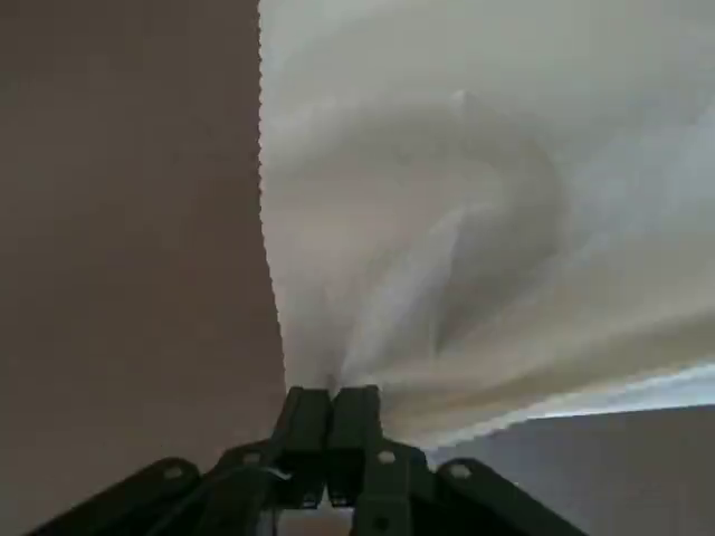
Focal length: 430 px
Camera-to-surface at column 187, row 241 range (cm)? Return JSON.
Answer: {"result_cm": 26.7}
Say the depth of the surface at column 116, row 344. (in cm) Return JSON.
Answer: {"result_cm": 31.0}
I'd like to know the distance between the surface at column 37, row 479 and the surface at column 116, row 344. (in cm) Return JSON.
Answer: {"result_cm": 19.3}
